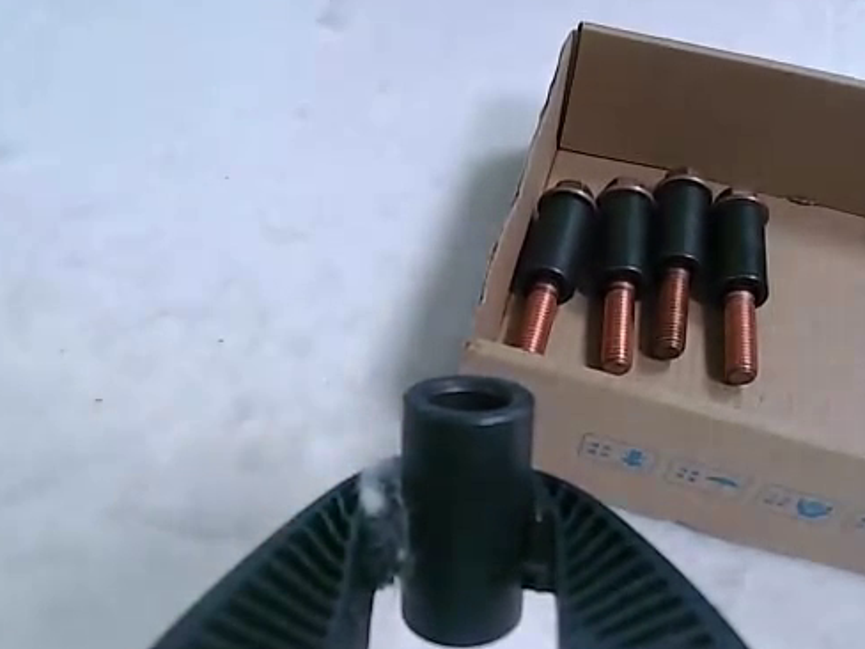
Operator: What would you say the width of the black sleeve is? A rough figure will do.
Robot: 2 cm
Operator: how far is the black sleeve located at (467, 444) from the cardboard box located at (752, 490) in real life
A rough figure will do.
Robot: 10 cm
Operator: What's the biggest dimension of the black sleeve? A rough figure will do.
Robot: 4 cm
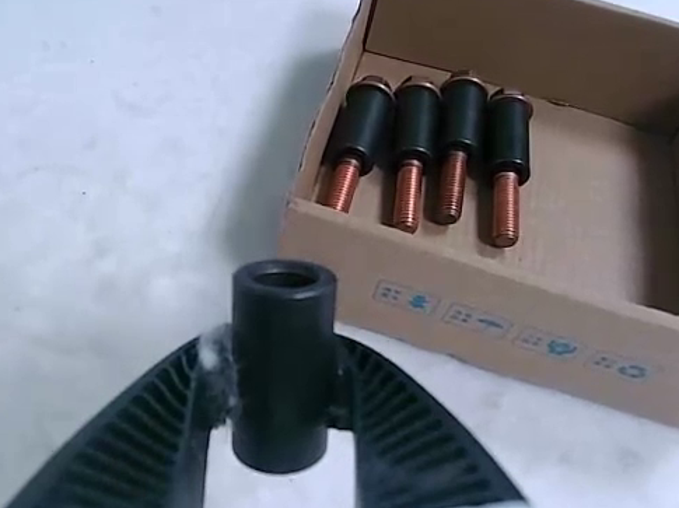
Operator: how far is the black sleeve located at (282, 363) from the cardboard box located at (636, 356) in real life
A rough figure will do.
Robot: 11 cm
